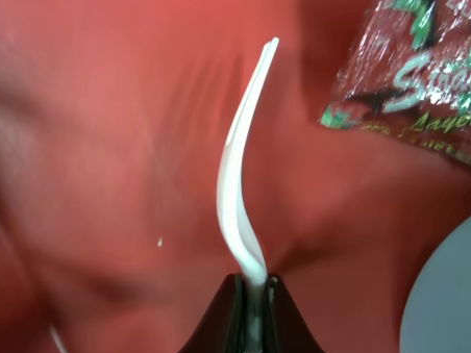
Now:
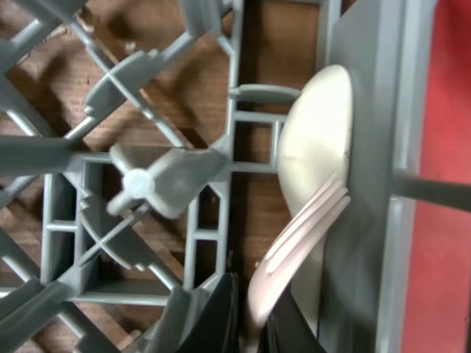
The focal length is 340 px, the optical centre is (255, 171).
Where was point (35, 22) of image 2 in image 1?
out of view
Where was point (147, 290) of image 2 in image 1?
out of view
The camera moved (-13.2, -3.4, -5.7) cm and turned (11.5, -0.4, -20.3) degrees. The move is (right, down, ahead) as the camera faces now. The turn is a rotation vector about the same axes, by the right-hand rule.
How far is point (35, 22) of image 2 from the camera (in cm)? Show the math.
Same point in image 1: out of view, so can't triangulate
Depth ~ 11.7 cm
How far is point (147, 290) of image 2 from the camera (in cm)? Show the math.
Same point in image 1: out of view, so can't triangulate
Depth ~ 12.9 cm
